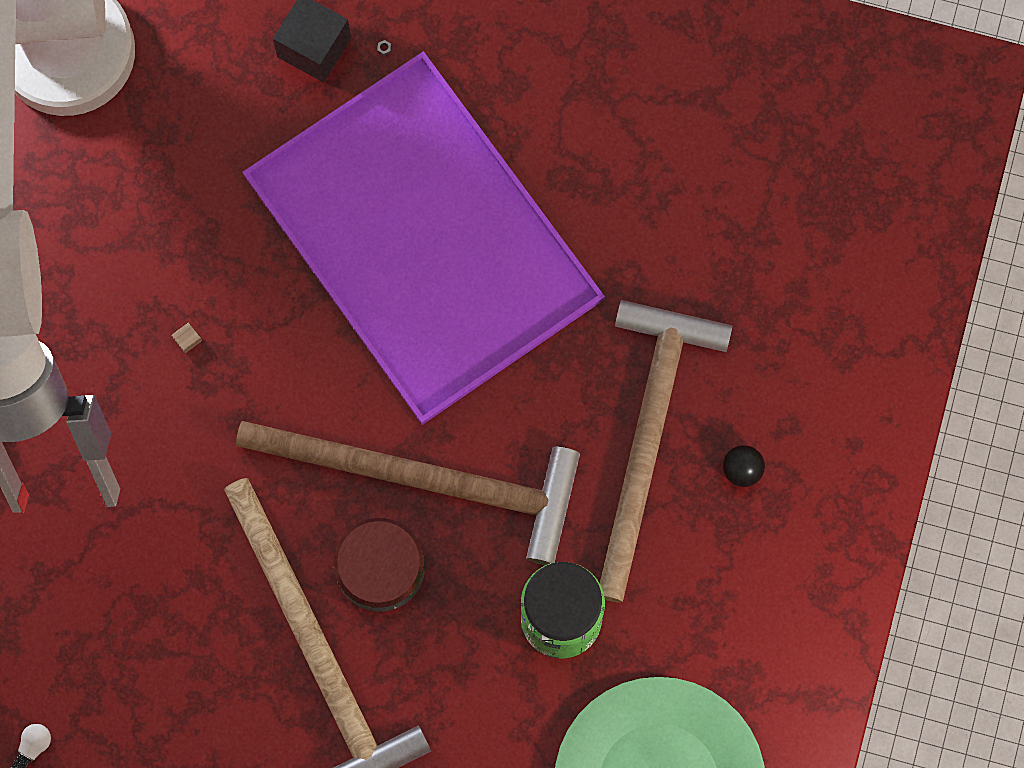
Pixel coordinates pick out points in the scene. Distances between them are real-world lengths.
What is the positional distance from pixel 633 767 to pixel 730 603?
0.181 m

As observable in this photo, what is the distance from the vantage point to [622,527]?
2601mm

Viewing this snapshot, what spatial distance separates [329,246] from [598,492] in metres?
0.356

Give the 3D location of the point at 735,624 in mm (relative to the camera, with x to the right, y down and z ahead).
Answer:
(211, 227, 2605)

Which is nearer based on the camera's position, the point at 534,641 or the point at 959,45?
the point at 534,641

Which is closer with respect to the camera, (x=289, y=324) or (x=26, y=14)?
(x=26, y=14)

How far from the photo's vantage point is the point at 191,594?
8.574 feet

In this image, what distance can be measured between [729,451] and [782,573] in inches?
4.96

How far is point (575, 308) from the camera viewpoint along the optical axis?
2.673m

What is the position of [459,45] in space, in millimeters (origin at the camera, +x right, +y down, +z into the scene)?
(-52, -335, 2737)

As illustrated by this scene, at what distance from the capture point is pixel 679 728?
8.463 feet

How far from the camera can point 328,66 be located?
2.712 m

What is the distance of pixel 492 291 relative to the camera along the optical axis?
2.677 m

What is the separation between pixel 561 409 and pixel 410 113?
1.090 feet

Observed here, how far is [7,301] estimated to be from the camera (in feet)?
7.218

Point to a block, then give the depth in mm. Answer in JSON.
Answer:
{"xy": [186, 338], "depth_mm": 2657}

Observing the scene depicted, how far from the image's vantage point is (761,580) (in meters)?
2.615

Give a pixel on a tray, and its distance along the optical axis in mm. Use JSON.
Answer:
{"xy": [423, 237], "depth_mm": 2689}
